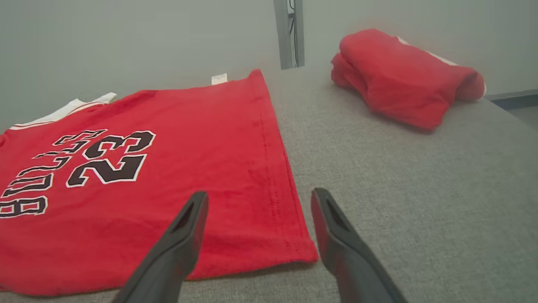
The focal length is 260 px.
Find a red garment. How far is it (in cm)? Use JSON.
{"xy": [410, 84], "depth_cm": 23.6}
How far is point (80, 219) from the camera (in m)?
0.210
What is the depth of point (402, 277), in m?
0.153
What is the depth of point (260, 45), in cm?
68.7
